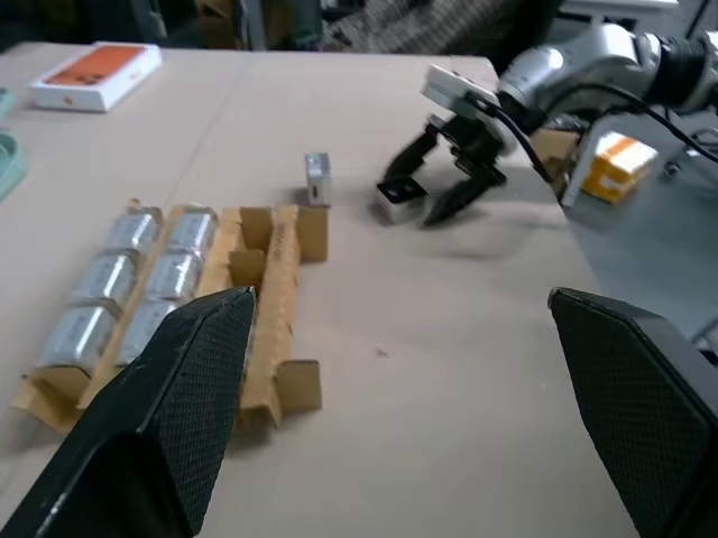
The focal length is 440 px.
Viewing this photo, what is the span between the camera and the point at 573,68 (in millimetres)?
382

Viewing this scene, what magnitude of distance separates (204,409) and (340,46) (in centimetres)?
104.2

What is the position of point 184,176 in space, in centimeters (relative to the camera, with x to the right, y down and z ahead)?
(-17.8, -9.7, 45.3)

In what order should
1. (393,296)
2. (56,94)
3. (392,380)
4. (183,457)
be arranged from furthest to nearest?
(56,94), (393,296), (392,380), (183,457)

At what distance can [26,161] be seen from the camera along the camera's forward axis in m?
0.455

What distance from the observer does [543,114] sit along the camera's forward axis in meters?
0.398

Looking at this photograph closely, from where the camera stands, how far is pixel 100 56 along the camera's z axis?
61.2 cm

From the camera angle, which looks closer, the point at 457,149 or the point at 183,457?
the point at 183,457

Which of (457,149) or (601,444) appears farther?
(457,149)

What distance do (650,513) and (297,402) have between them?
0.217 metres

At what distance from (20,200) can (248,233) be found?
248 millimetres

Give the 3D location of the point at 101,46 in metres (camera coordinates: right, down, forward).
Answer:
(-0.376, -0.329, 0.642)

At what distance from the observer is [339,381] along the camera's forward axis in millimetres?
286

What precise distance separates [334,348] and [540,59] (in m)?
0.311

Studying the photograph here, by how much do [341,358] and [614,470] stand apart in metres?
0.231

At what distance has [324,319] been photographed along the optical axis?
1.064ft

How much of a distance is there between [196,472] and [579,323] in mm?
76

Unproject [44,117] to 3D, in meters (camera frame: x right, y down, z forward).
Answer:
(-0.390, -0.191, 0.544)

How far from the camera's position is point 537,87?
1.271ft

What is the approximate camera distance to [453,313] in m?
0.331

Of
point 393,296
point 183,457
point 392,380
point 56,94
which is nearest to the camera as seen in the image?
point 183,457

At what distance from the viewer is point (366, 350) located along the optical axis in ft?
1.000

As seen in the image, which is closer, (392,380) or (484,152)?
(392,380)
